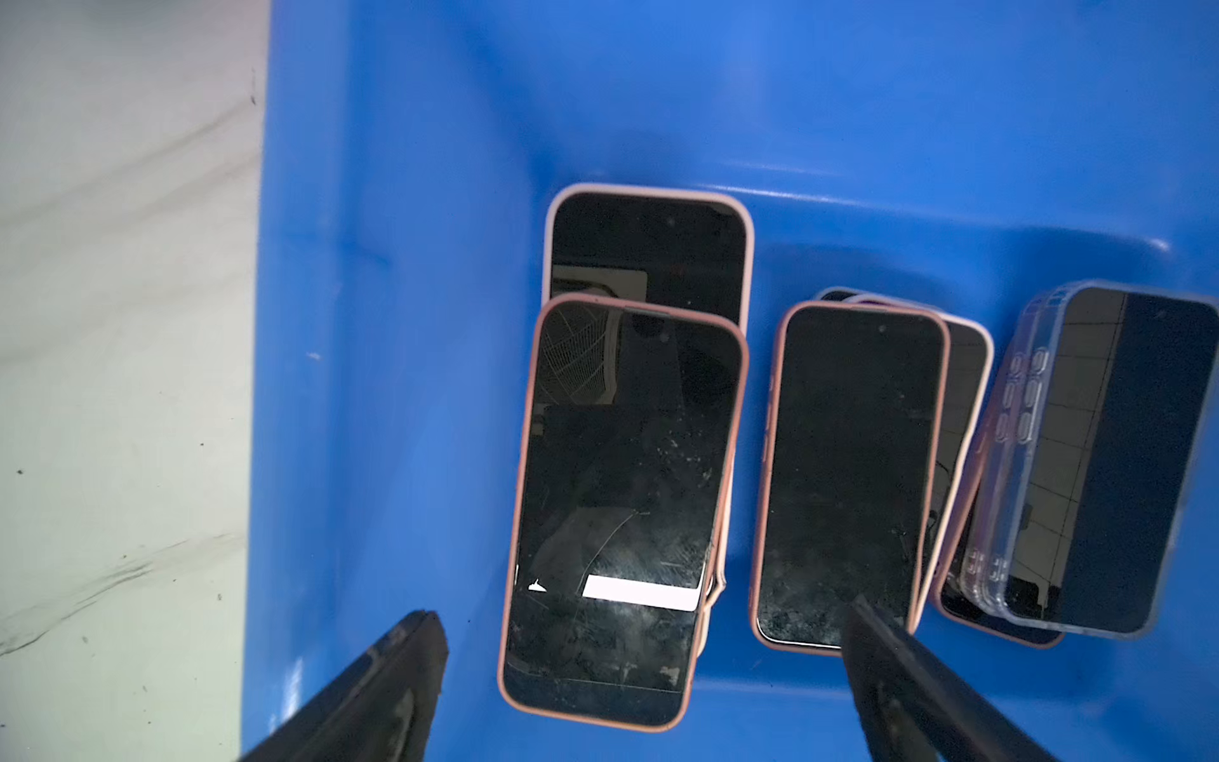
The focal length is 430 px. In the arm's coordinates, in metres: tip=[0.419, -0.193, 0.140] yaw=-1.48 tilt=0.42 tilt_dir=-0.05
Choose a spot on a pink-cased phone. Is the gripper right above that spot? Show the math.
Pink-cased phone: pixel (619, 515)
Spot straight below the gripper: (615, 525)
Gap right in the image ≈ 0.002 m
Gap up in the image ≈ 0.004 m
Image right, in the arm's axes = (cos(yaw), sin(yaw)) = (cos(-1.48), sin(-1.48)) = (0.091, -0.996)
Image up, in the arm's axes = (-sin(yaw), cos(yaw)) = (0.996, 0.091)
Move = gap right × image right + gap up × image up = 0.002 × (0.091, -0.996) + 0.004 × (0.996, 0.091) = (0.004, -0.002) m
New position = tip + move = (0.419, -0.193) + (0.004, -0.002) = (0.423, -0.195) m
Distance to move = √(0.004² + (-0.002)²) = 0.004 m
Lined up (within 0.02 m)? 0.004 < 0.02, so yes
